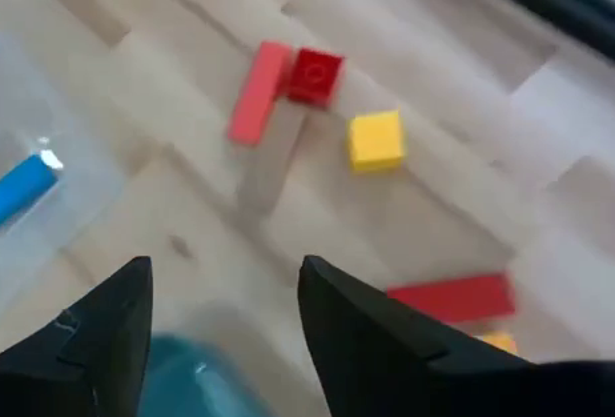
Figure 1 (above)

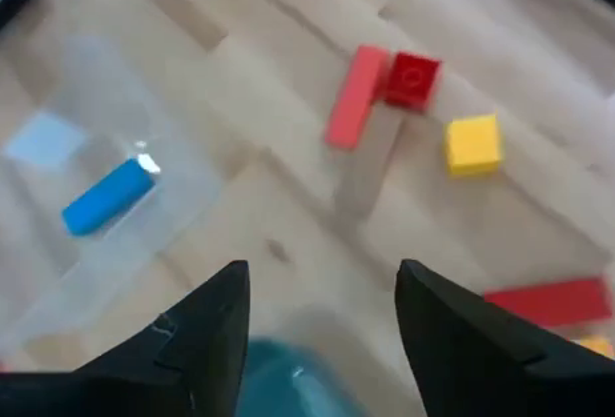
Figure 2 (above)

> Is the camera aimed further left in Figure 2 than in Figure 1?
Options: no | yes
yes
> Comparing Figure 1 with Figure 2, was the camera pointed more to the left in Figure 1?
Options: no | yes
no
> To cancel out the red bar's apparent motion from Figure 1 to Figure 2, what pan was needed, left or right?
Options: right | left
right
